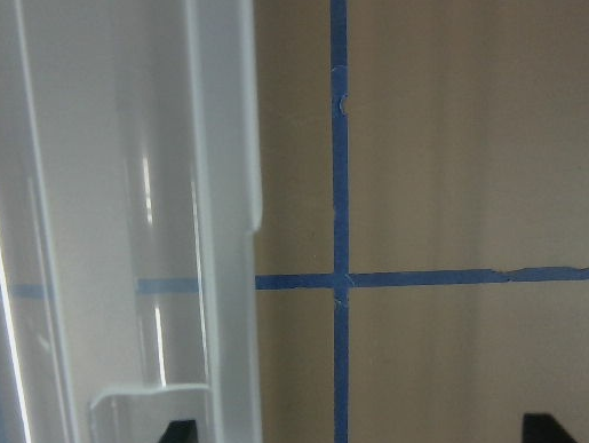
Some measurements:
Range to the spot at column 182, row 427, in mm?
139mm

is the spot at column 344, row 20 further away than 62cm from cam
no

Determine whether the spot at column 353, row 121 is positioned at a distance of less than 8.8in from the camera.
no

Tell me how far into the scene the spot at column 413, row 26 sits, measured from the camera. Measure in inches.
13in

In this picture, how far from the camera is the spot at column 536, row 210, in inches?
14in

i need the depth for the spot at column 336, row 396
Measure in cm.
37cm

